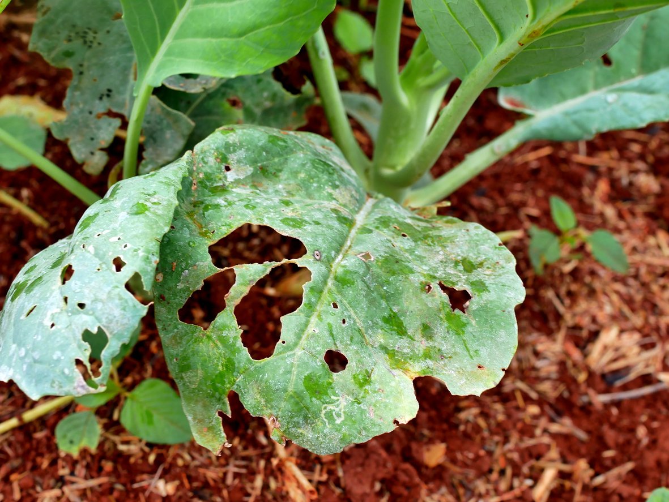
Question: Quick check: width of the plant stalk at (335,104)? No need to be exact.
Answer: 0.01 m

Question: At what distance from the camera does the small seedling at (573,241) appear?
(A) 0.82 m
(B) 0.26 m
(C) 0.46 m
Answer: (C) 0.46 m

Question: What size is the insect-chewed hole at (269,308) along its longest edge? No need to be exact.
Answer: 0.05 m

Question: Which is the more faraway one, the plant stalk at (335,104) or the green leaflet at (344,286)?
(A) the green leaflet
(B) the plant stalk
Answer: (B) the plant stalk

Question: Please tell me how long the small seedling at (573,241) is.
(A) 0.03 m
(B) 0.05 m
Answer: (B) 0.05 m

